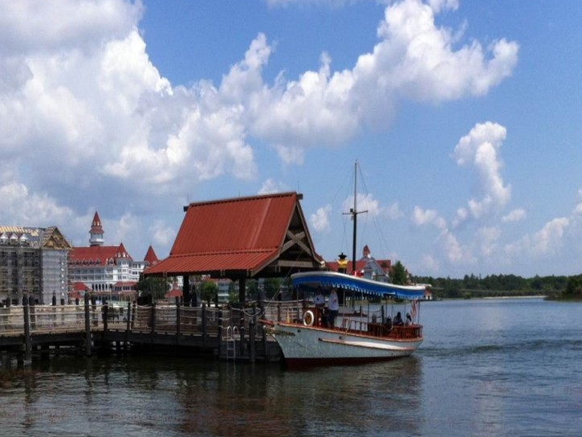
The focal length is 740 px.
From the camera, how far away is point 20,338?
104 feet

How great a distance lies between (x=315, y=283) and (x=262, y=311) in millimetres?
2702

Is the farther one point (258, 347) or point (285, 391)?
point (258, 347)

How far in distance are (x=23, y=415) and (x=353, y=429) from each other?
880 centimetres

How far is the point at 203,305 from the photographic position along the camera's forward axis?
32835 millimetres

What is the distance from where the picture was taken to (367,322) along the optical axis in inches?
1322

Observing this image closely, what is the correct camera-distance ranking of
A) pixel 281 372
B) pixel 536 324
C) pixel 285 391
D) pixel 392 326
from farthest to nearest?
1. pixel 536 324
2. pixel 392 326
3. pixel 281 372
4. pixel 285 391

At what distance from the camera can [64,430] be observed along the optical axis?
17.4 metres

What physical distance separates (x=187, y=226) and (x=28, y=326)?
33.7 ft

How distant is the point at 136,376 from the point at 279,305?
26.3 feet

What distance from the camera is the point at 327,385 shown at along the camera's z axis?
25129 millimetres

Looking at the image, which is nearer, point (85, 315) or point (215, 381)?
point (215, 381)

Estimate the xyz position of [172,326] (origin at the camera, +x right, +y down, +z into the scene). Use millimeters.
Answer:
(-5545, 5076, 34462)

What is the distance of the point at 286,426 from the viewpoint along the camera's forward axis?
17.7m

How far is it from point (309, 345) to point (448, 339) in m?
24.7

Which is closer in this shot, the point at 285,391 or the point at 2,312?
the point at 285,391

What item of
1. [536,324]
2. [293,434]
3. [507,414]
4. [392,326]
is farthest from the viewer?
[536,324]

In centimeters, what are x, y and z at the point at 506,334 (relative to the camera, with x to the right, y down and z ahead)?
(1643, 888, 5672)

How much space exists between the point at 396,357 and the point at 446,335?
24594mm

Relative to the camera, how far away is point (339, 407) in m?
20.5

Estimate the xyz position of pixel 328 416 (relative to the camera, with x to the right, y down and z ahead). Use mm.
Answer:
(986, 5173, 19183)

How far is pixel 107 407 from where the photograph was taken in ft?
68.0

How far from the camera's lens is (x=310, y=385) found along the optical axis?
81.8 feet
